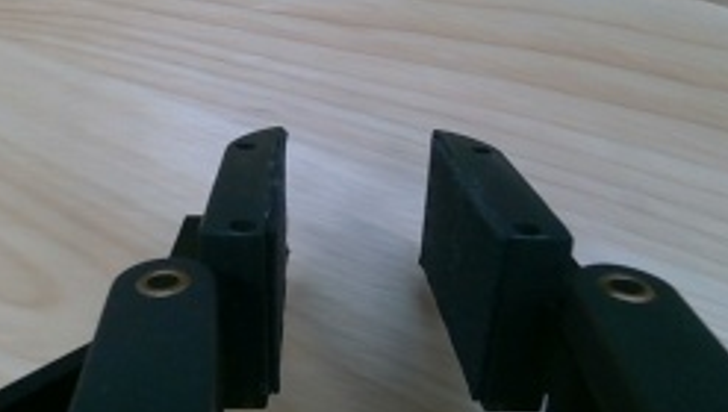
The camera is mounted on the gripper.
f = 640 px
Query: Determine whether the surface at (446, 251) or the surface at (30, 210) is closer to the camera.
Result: the surface at (446, 251)
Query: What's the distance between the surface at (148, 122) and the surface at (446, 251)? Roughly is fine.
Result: 7 cm
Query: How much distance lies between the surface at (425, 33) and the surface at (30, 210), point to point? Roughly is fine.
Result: 9 cm
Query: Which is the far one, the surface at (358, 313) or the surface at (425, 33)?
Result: the surface at (425, 33)
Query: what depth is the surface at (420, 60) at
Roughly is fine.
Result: 14 cm
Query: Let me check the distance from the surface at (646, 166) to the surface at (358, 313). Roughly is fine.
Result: 6 cm
